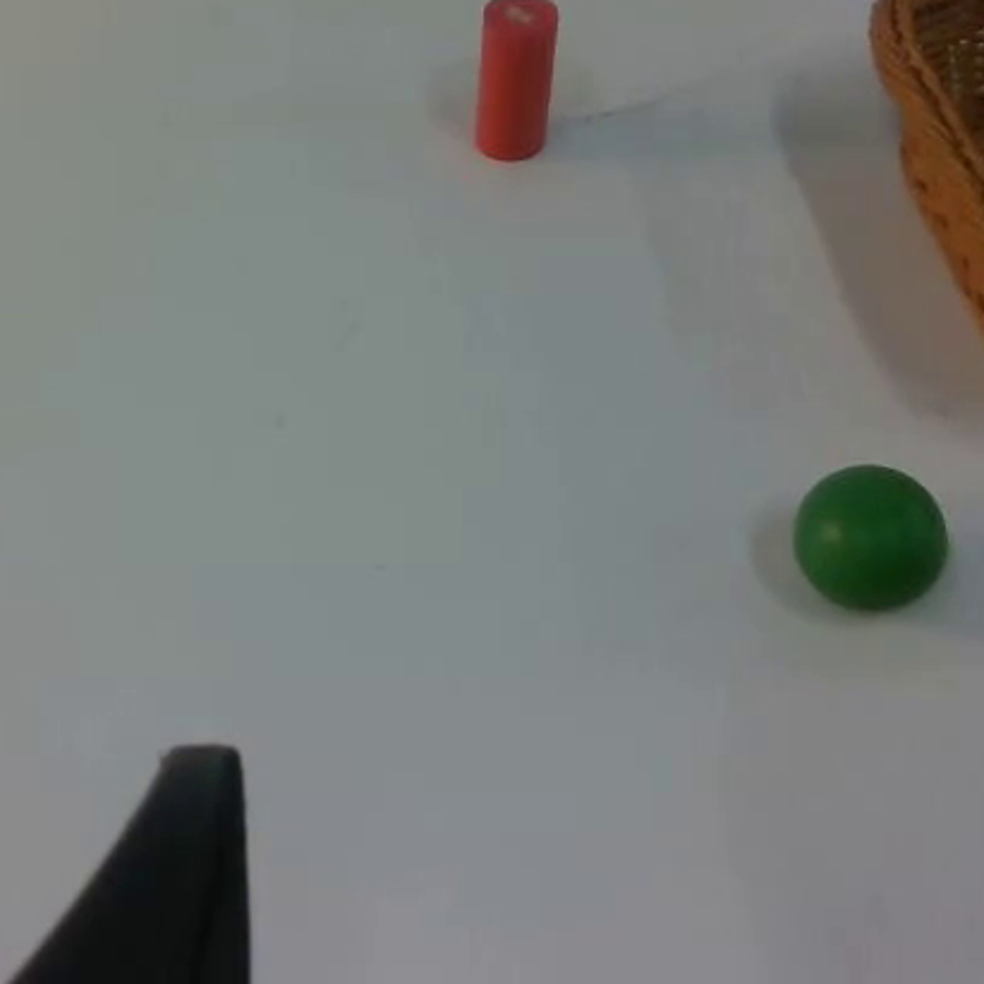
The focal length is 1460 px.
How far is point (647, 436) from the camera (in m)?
0.506
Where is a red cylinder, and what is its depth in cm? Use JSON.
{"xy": [515, 75], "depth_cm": 57.7}
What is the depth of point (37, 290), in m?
0.566
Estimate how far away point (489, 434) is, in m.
0.510
